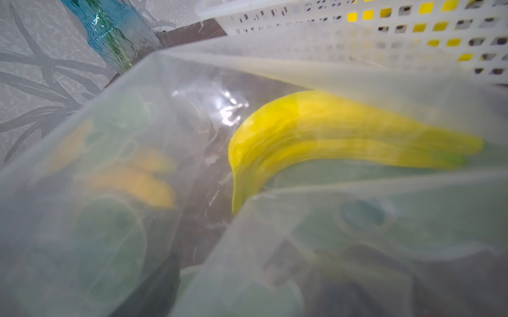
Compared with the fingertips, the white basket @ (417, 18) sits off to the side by 4.6 inches to the right.
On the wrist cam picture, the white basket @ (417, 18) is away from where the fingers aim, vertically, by 4.5 inches up.
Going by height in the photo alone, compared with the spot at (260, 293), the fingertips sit higher.
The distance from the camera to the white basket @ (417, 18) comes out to 4.9 inches.
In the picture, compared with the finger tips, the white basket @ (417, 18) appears higher.
